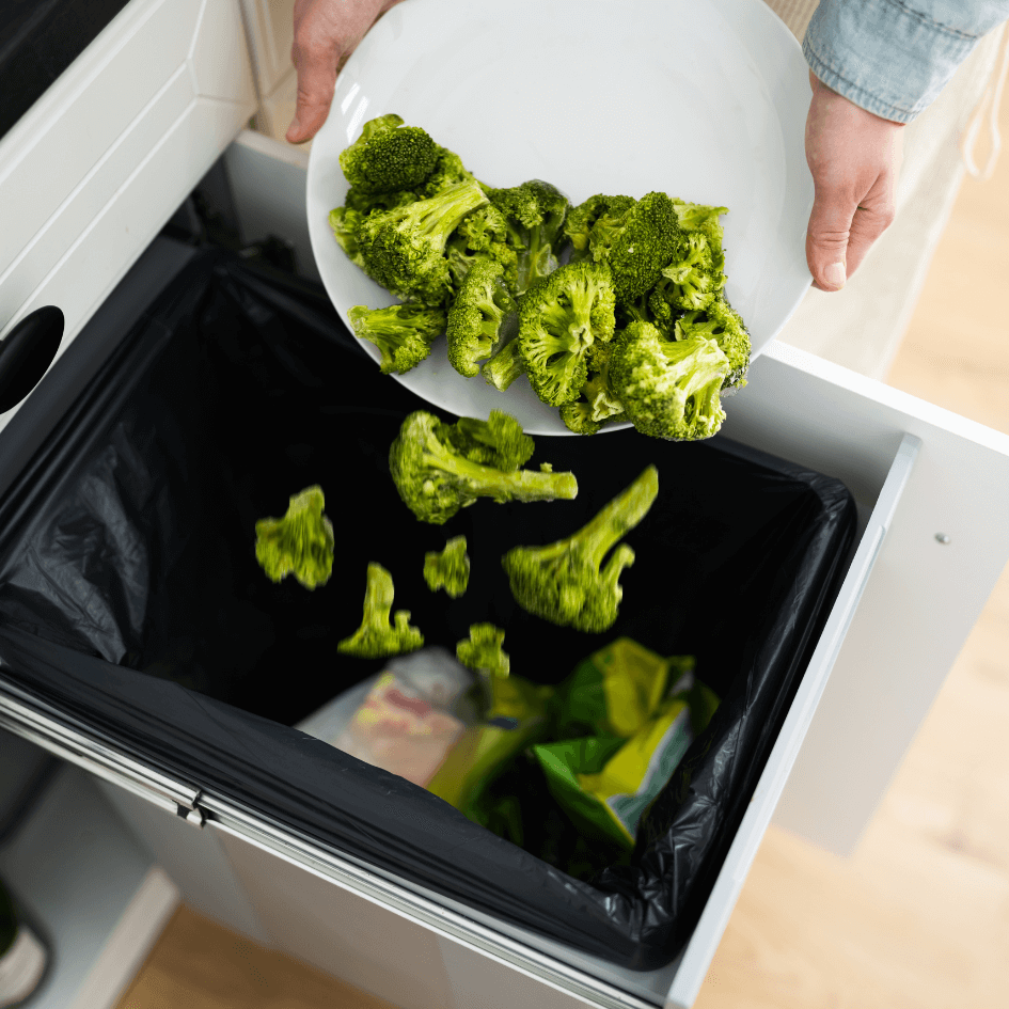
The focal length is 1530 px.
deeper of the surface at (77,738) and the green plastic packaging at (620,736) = green plastic packaging at (620,736)
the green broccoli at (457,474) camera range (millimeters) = 900
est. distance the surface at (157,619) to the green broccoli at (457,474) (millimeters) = 217
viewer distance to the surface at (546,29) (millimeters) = 871
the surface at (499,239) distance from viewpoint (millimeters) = 864
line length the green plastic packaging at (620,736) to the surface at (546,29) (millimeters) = 446
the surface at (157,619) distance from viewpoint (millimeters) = 957
